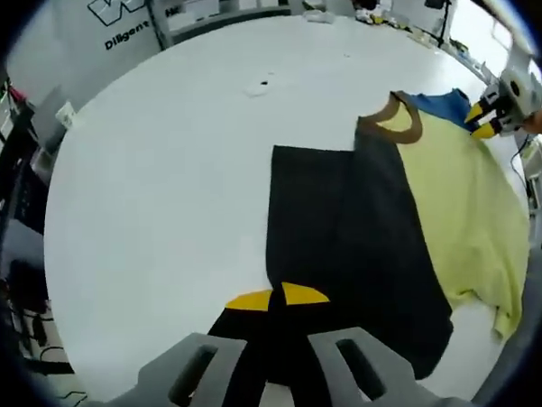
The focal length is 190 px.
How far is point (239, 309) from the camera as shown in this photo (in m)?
0.084

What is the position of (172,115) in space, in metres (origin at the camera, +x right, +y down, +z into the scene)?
(-0.140, -0.123, 0.226)

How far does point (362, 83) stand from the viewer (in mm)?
242

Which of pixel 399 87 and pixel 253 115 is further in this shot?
pixel 399 87

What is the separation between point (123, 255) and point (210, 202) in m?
0.108

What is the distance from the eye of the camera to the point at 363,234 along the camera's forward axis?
0.138m

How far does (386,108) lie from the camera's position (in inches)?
8.21

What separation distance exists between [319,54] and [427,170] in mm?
314

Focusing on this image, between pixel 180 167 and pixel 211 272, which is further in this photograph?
pixel 180 167

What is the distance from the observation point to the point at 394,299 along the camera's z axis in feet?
0.368

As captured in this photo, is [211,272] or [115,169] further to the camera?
[115,169]

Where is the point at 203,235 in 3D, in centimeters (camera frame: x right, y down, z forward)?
(-5.5, 2.6, 14.9)

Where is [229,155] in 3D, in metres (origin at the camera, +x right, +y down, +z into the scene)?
(-0.041, -0.047, 0.183)

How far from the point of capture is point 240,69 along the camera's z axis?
27.4 centimetres

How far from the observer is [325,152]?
0.177 m

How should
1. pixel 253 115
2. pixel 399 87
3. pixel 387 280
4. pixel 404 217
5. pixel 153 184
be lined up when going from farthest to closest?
pixel 399 87
pixel 253 115
pixel 153 184
pixel 404 217
pixel 387 280

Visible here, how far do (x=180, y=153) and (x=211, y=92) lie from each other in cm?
12.4

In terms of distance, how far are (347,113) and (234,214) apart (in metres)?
0.180

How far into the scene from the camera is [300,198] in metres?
0.155

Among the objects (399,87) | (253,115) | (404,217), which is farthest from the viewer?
(399,87)

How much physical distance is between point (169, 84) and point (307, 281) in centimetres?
39.6

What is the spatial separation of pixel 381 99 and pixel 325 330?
0.296 m

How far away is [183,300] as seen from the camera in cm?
12.6
